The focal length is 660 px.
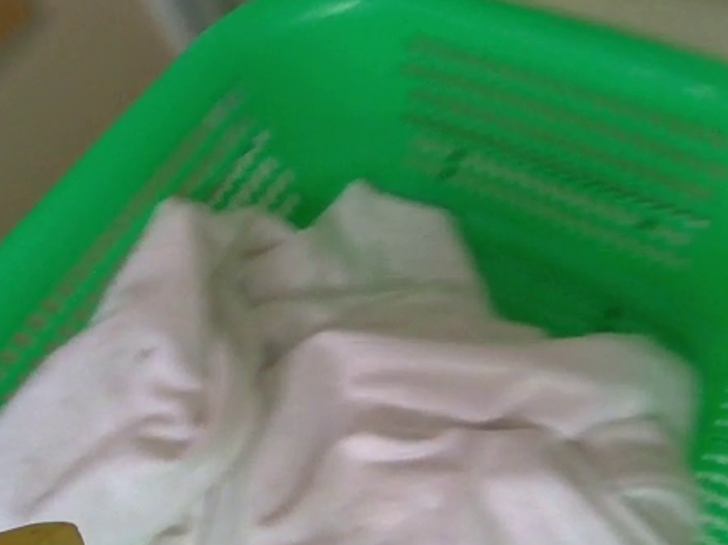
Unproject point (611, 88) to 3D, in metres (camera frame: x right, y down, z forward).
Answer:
(0.091, -0.068, 0.242)

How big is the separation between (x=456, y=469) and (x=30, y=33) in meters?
0.252

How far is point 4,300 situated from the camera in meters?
0.215

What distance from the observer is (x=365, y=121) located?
312 mm

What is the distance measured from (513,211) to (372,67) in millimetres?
89

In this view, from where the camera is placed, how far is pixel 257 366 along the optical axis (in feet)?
0.765

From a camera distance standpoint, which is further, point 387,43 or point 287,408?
point 387,43

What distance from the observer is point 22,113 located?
0.954ft

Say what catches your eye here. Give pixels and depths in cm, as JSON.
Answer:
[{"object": "green basket", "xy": [619, 101], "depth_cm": 24.3}, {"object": "cream t-shirt", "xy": [420, 482], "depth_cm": 20.4}]

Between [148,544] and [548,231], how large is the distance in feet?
0.670

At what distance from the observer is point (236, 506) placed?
205mm

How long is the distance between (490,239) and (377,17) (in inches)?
4.25

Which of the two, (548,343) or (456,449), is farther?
(548,343)

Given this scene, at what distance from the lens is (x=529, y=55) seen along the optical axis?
0.252 m

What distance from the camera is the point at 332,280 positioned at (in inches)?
11.36

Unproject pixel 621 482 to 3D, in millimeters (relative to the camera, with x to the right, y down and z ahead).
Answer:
(79, 65, 194)

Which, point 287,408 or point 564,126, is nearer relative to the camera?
point 287,408

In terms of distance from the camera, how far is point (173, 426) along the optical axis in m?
0.196
